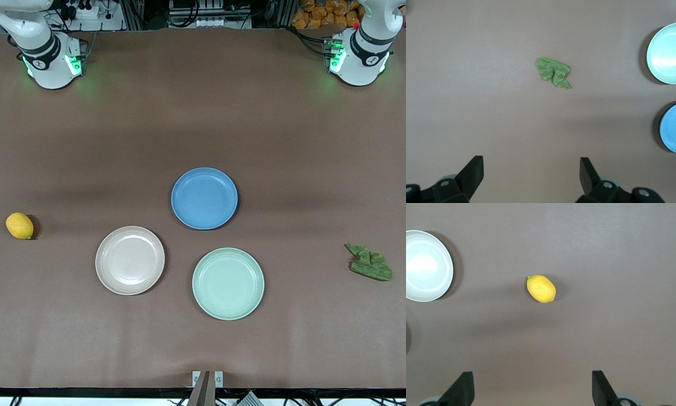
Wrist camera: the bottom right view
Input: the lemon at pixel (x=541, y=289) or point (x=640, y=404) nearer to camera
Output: The lemon at pixel (x=541, y=289), it seems.
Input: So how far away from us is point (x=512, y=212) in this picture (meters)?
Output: Approximately 0.528 meters.
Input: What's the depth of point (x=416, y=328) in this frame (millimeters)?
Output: Looks like 626 millimeters.
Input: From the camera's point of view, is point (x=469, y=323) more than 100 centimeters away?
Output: no
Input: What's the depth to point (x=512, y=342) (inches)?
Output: Somewhere near 23.9 inches.
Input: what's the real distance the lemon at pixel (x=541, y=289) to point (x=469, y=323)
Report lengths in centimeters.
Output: 24.9 centimeters or so.
